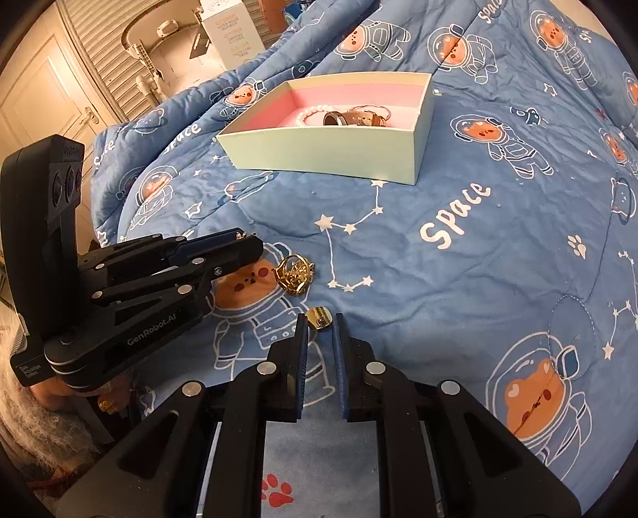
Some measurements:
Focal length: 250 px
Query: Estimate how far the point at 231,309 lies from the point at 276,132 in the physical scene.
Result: roughly 0.145 m
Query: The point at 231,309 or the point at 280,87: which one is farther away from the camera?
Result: the point at 280,87
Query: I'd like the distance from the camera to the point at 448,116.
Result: roughly 0.215 m
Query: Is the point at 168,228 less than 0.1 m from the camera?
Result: no
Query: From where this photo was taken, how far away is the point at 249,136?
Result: roughly 0.203 m
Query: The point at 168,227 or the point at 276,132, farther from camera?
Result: the point at 168,227
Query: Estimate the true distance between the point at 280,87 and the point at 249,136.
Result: roughly 0.139 m
